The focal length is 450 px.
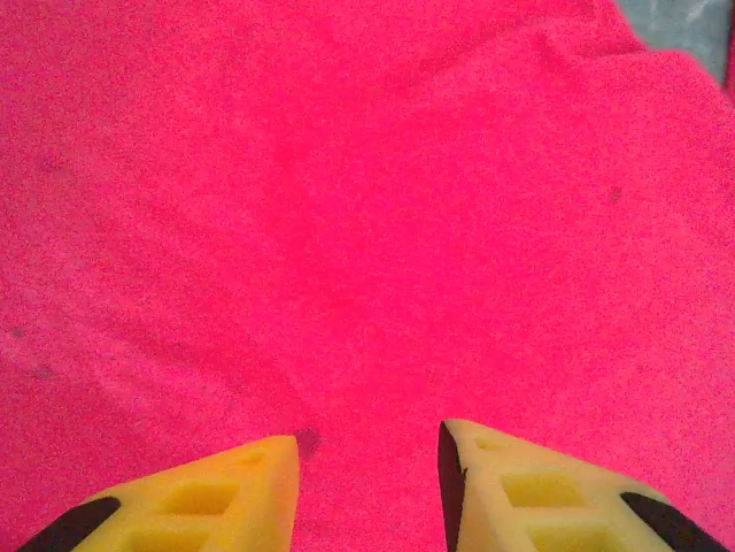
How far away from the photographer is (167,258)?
19.2cm

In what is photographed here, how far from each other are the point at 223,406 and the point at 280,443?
0.431 feet

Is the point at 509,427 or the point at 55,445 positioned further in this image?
the point at 509,427

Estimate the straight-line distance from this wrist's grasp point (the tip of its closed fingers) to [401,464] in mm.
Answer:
154

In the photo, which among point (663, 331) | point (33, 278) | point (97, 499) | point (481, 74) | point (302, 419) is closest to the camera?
point (97, 499)

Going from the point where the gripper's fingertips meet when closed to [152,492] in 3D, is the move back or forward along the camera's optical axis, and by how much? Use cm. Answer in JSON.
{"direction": "back", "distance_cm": 2.7}

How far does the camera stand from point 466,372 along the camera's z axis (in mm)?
246

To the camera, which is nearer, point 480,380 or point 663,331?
point 480,380

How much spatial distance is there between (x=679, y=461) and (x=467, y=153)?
262mm

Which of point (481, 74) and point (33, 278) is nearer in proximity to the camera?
point (33, 278)

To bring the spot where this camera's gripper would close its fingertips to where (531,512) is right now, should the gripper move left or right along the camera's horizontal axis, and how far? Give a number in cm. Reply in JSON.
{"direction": "right", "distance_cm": 2.1}

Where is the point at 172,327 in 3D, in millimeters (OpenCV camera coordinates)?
(-81, 21, 194)

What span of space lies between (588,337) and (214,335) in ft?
0.719

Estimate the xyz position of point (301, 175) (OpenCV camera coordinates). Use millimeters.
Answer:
(-28, -47, 211)

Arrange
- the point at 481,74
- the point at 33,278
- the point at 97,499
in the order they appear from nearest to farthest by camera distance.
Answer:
1. the point at 97,499
2. the point at 33,278
3. the point at 481,74

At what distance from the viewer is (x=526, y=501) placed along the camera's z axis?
72 mm

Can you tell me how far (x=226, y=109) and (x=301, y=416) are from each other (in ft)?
0.473

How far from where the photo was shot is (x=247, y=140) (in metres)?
0.202

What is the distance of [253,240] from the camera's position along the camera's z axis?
0.205m

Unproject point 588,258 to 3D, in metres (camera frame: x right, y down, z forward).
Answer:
(0.139, -0.012, 0.275)

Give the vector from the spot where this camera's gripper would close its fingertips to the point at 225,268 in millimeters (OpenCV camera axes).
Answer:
(-62, -39, 107)

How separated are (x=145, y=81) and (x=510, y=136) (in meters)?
0.185

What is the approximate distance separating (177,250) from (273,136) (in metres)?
0.067

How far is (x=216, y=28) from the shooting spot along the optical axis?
0.642 feet

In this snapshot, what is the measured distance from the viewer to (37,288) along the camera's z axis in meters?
0.176

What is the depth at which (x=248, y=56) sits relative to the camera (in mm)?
201

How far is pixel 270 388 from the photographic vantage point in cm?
20.9
